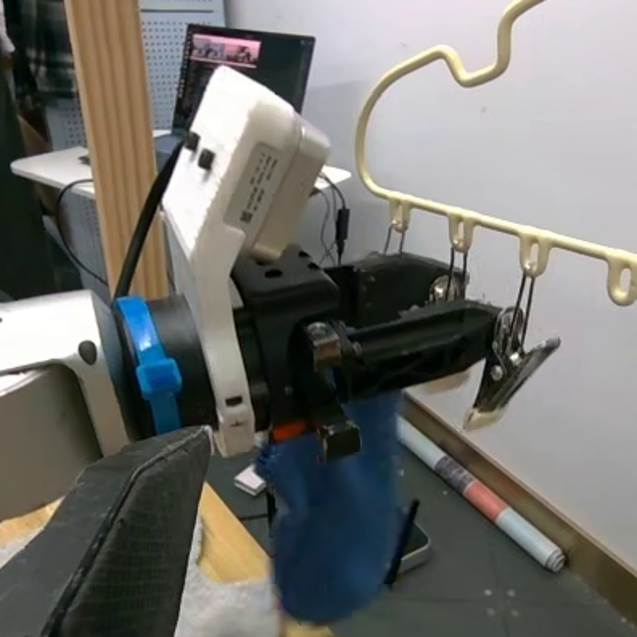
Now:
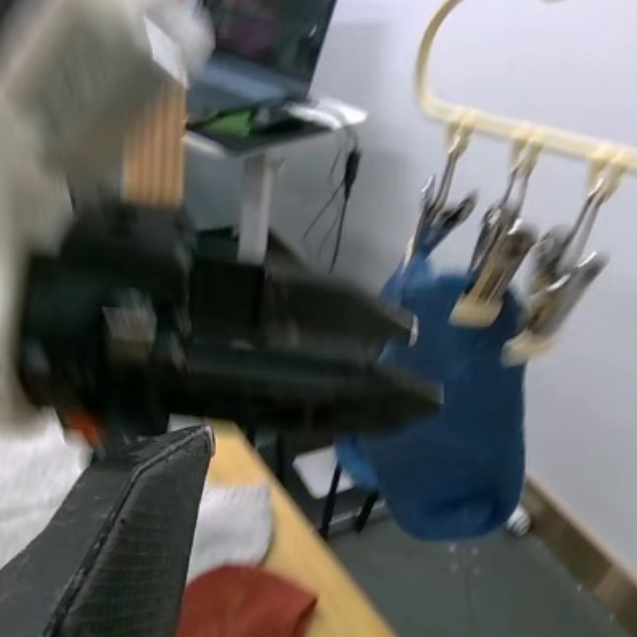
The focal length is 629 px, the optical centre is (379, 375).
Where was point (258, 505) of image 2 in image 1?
[264, 602]
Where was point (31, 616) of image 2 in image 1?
on the gripper
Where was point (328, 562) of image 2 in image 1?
out of view
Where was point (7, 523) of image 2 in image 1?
out of view
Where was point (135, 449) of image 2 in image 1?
on the gripper
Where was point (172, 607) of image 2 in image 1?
on the gripper
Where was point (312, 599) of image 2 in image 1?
out of view
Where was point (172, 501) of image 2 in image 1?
on the gripper
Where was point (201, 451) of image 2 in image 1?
on the gripper
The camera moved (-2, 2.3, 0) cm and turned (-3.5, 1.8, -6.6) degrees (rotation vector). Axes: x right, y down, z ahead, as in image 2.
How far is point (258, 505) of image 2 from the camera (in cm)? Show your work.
In image 1: (264, 602)
Lens distortion: small
Without the rotation = (264, 602) rotated by (3.5, -1.8, 6.6) degrees = (223, 545)
Parallax in y = 545 - 505 = 40 px
Pixels from centre = 545 - 375 = 170 px
Depth = (focal length · move down - pixels from centre · move ahead) / parallax = (629 · 2.3 - 170 · 0) / 40 = (1446.7 - 0) / 40 = 1446.7 / 40 = 36.2 cm
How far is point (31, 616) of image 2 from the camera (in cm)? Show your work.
In image 1: it moves with the camera, so can't triangulate
Depth by eye ≈ 5.9 cm
